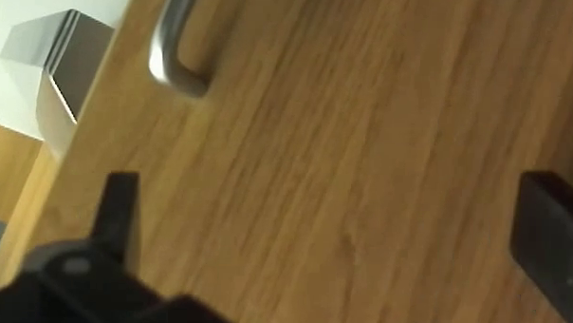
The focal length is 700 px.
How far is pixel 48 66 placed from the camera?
2.578ft

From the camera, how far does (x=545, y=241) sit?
6.06 inches

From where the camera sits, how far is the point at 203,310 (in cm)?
9.8

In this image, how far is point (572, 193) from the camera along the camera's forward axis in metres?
0.150

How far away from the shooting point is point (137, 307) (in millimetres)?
102

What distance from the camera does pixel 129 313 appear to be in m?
0.099
